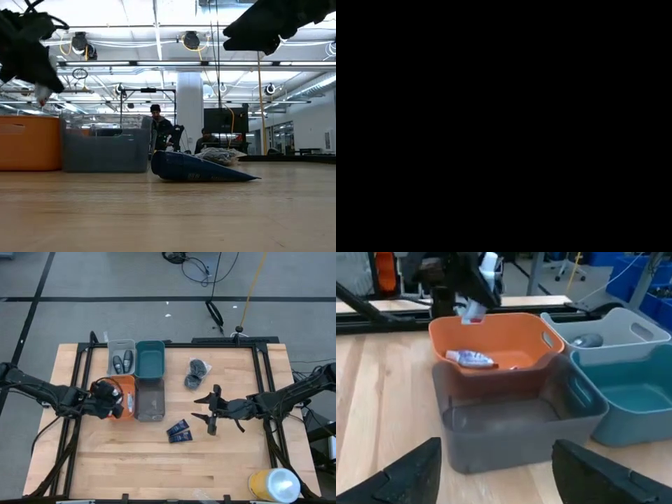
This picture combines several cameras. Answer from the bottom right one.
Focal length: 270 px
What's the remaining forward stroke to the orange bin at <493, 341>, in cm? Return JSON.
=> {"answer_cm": 42.4}
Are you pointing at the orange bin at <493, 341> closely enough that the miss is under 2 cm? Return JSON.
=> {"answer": false}
